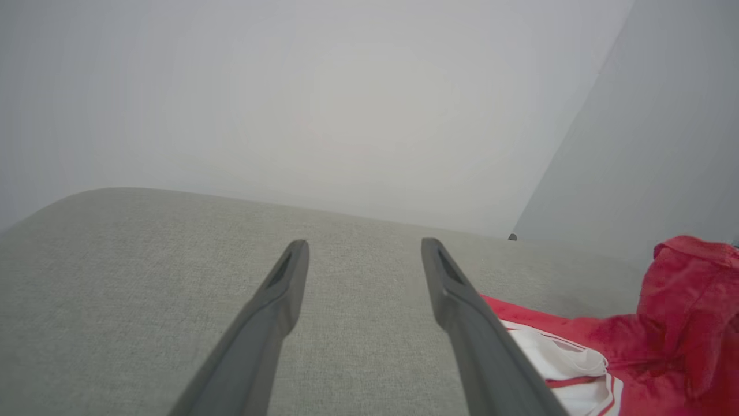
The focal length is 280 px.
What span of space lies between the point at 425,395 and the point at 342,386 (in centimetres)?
6.7

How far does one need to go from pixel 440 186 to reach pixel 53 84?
2.767 feet

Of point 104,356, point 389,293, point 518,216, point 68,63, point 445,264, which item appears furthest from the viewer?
point 518,216

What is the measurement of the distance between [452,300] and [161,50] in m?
0.674

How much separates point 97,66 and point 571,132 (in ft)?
3.394

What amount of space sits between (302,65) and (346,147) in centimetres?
18.8

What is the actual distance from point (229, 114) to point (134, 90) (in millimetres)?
184

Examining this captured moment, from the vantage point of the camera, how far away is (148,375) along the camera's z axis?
19.4cm

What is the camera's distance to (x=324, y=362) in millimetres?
229

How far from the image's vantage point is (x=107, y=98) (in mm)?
545

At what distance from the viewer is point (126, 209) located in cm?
37.1

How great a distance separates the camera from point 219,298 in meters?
0.263

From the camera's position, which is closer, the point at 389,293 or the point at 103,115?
the point at 389,293

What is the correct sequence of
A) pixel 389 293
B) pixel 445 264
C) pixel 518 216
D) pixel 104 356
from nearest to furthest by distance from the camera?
1. pixel 445 264
2. pixel 104 356
3. pixel 389 293
4. pixel 518 216

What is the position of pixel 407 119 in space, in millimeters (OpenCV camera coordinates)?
(88, -181, 627)

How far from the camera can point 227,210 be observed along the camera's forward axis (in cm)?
41.1

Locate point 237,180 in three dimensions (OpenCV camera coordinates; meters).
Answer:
(-0.300, -0.049, 0.652)

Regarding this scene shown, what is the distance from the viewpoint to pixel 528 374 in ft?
0.185

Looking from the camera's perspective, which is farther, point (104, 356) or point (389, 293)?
point (389, 293)

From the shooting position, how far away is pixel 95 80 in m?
0.526

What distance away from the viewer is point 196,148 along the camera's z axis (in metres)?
0.610

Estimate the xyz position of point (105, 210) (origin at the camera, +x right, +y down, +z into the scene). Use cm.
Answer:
(-34.5, 1.1, 36.1)

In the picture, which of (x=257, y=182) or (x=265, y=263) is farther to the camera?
(x=257, y=182)
